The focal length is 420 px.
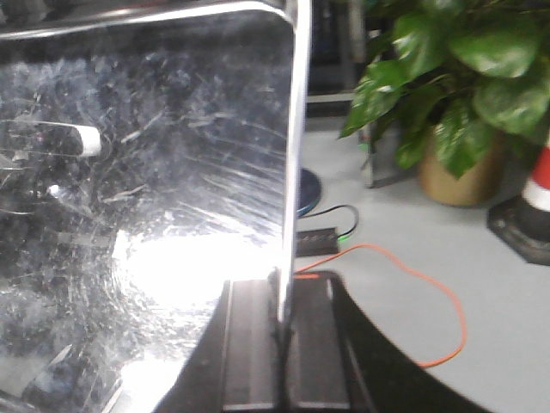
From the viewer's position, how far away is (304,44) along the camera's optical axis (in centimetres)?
14.2

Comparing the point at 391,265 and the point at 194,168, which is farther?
the point at 391,265

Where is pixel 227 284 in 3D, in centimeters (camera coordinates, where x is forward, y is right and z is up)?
(11.2, -1.3, -2.4)

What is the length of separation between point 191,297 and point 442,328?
0.99 m

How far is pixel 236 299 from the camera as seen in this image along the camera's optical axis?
10.5 cm

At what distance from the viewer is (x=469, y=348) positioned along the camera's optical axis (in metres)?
1.01

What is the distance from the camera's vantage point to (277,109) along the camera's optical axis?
0.560ft

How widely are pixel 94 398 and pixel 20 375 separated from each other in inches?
2.21

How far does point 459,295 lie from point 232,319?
3.630ft

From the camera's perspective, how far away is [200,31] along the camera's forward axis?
0.19 m

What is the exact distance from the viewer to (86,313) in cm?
20.8

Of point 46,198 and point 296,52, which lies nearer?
point 296,52

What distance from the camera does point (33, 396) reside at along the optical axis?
8.42 inches

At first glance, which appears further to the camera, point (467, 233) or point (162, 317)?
point (467, 233)

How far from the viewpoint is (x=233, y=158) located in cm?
17.9

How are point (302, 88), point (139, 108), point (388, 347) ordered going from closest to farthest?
point (388, 347)
point (302, 88)
point (139, 108)

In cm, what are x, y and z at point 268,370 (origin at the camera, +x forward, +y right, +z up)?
(8.7, -0.1, -3.6)

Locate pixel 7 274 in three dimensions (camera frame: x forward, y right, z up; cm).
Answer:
(23.1, -14.5, -4.4)

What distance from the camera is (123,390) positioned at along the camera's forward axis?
0.19 metres

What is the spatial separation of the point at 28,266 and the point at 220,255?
0.12 metres

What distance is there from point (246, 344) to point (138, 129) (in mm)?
136

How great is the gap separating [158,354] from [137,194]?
7.2cm

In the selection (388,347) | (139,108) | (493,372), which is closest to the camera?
(388,347)
